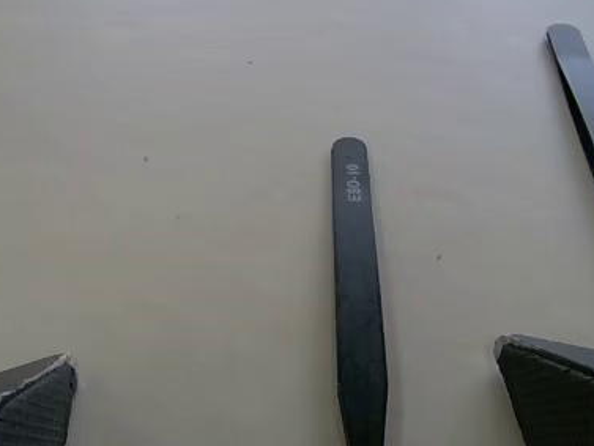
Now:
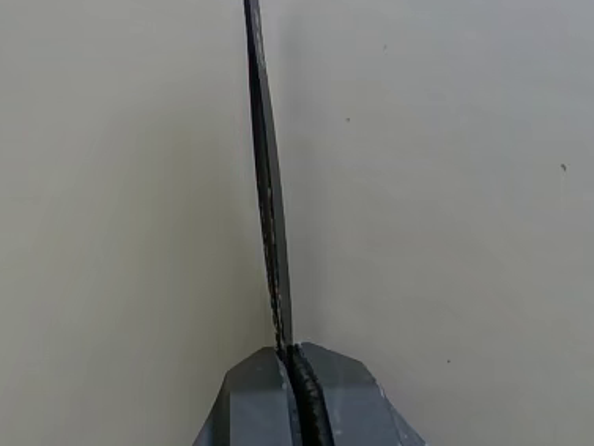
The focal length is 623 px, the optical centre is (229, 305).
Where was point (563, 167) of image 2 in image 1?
[432, 265]
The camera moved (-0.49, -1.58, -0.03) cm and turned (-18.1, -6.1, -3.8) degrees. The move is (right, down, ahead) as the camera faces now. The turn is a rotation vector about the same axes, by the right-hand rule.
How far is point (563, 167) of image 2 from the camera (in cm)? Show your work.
Match in image 1: (432, 265)
Lens distortion: small
With the camera's turn undone = (432, 265) rotated by (18.1, 6.1, 3.8) degrees = (536, 68)
Parallax in y = 68 - 167 = -99 px
Pixels from centre = 68 - 305 = -237 px
Depth = (focal length * move down - pixels from centre * move ahead) / parallax = (623 * (-1.58) - (-237) * (-0.03)) / (-99) = (-984.34 - 7.11) / (-99) = -991.45 / (-99) = 10.0 cm
